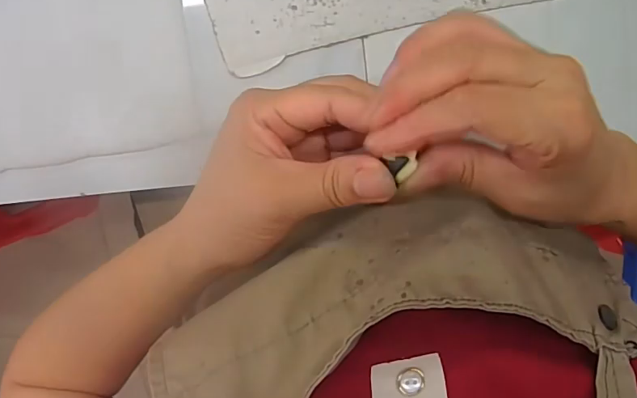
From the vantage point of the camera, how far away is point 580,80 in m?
0.166

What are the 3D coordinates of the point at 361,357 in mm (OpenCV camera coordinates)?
(20, 69, 212)

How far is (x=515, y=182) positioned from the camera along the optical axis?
19.5 centimetres

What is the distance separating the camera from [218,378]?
203mm

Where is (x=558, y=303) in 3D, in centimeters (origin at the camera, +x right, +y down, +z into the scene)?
(10.0, 4.0, 18.2)

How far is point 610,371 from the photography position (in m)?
0.175

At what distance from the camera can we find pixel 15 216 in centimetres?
84.8

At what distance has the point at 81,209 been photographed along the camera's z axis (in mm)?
965

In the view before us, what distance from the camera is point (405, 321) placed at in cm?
21.4

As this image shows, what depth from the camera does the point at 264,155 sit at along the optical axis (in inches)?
8.32

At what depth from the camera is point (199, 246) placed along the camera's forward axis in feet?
0.736

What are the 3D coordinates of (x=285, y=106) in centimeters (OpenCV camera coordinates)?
(-1.3, -3.9, 20.7)
